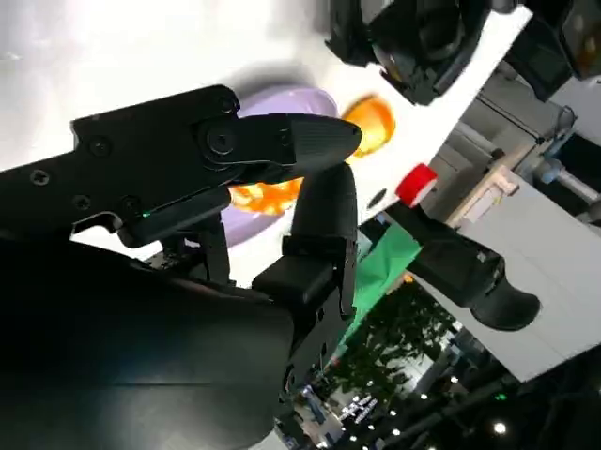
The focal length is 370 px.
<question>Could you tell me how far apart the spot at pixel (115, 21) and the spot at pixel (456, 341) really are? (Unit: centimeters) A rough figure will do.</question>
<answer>508</answer>
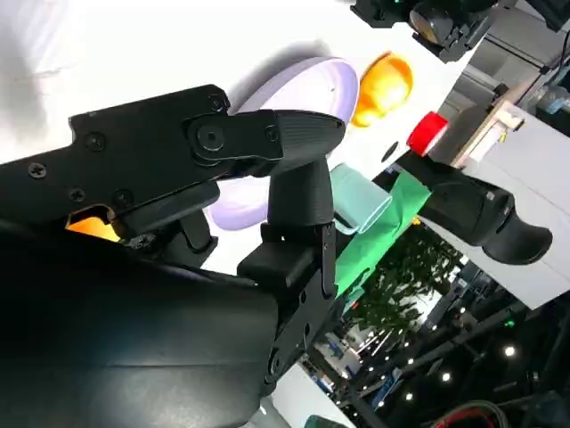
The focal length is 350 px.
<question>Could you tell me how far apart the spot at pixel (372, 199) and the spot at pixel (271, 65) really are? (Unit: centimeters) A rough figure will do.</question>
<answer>30</answer>
